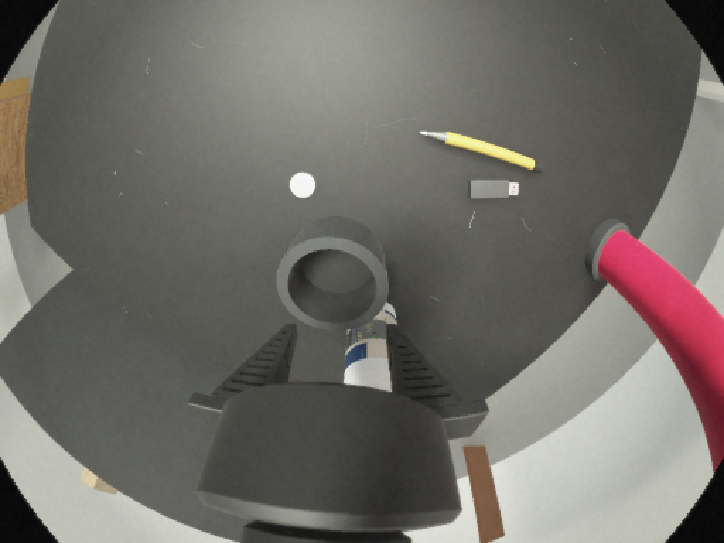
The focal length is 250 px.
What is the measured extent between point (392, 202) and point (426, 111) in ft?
0.290

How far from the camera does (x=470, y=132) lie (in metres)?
0.184

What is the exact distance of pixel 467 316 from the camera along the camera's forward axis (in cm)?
29.0

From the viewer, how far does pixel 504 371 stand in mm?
358

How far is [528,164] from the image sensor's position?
18.4 centimetres

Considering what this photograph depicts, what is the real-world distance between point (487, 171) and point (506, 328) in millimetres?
217

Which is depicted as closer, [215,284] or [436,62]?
[436,62]

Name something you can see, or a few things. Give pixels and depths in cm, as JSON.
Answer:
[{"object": "plug", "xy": [491, 188], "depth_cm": 20.2}, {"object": "marker", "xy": [485, 149], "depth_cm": 18.1}, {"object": "coin", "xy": [303, 184], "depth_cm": 21.0}]

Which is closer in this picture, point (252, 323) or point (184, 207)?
point (184, 207)

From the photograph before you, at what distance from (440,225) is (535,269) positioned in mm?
142

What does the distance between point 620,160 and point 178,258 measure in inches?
22.06

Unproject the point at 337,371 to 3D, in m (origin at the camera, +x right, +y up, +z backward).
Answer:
(-0.036, -0.144, -0.345)

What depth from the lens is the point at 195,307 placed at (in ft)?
0.946

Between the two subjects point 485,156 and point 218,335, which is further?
point 218,335

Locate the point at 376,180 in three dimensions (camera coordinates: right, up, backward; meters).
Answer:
(0.013, 0.079, -0.210)

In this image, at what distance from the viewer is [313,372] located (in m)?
0.348

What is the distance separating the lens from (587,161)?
0.183 metres

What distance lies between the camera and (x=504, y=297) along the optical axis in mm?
276
